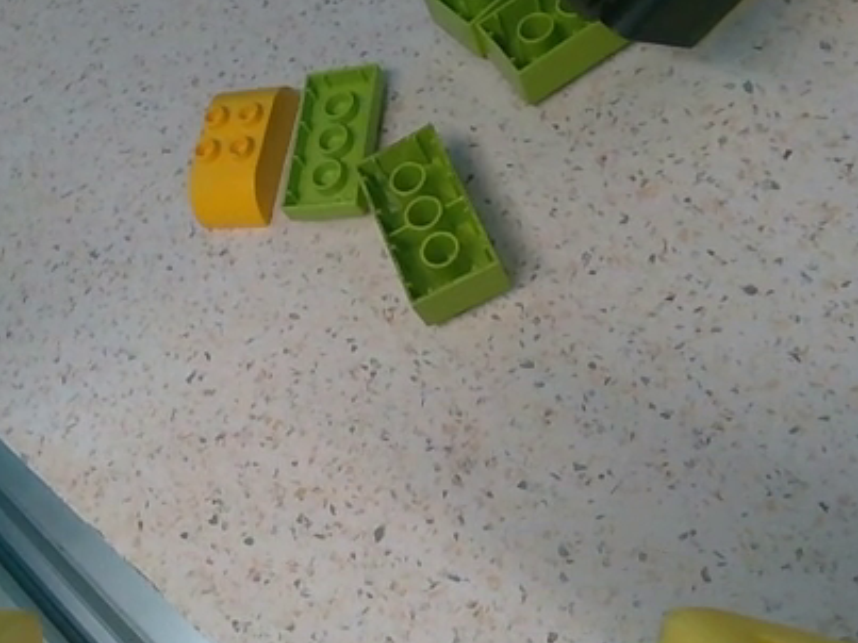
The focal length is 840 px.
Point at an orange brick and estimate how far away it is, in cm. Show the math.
Location: (241, 156)
Endpoints: (222, 229), (255, 91)
Apparent size = √((255 − 222)² + (229 − 91)²) = 142 px
Actual size ≈ 5.9 cm
Depth = focal length × actual size ÷ apparent size = 840 × 5.9 ÷ 142 = 34.9 cm
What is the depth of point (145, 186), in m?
0.372
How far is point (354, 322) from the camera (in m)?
0.303
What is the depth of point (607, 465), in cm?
24.9
